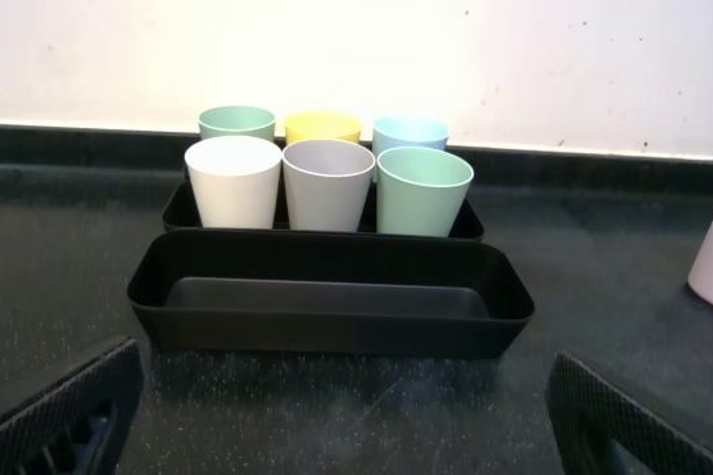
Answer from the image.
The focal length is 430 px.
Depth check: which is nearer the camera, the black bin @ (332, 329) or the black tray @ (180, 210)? the black bin
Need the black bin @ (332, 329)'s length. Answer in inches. 10.4 inches
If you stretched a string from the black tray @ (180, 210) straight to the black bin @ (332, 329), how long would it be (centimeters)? 19.2 centimeters
